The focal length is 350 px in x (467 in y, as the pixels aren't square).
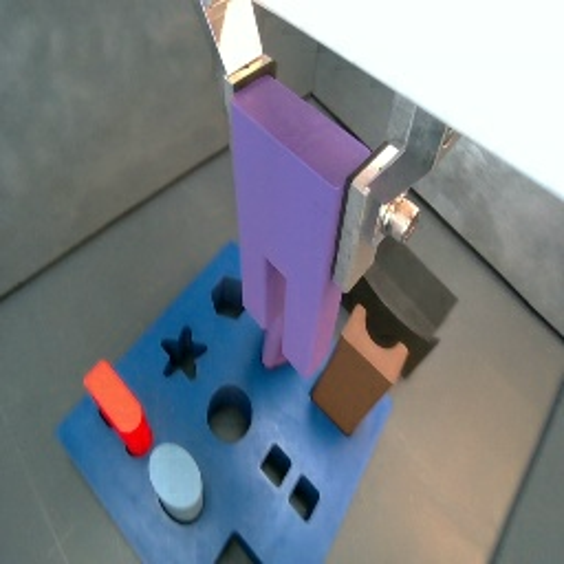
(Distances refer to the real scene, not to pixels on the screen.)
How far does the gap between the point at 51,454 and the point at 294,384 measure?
243 mm

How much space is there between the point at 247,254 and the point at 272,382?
0.626 ft

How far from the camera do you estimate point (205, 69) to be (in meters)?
0.510

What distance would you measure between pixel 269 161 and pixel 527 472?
1.479 ft

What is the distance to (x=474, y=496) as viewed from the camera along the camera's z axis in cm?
38.0

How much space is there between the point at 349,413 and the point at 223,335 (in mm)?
138

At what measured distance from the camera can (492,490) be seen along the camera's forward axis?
1.266 feet

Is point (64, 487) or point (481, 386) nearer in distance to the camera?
point (64, 487)

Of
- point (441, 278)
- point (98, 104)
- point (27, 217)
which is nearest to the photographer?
point (27, 217)

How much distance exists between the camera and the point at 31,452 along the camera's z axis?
13.08 inches

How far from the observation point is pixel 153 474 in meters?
0.250

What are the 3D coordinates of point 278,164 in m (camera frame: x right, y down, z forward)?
(0.001, -0.033, 0.126)

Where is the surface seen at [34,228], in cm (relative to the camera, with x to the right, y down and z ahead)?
(-28.3, -5.0, 40.1)

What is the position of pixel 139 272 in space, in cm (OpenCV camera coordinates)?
(-17.1, -1.2, 43.6)

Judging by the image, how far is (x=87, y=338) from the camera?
0.389m

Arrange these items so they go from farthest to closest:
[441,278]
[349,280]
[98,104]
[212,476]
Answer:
1. [441,278]
2. [98,104]
3. [212,476]
4. [349,280]

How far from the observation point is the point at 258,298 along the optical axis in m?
0.190

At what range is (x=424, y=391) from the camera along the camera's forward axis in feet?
1.399

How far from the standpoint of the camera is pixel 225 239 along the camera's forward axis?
18.83 inches

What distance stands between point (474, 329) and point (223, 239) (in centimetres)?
36.3

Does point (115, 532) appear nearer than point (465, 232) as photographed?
Yes

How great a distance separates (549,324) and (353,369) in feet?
1.350

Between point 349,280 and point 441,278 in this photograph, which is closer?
point 349,280
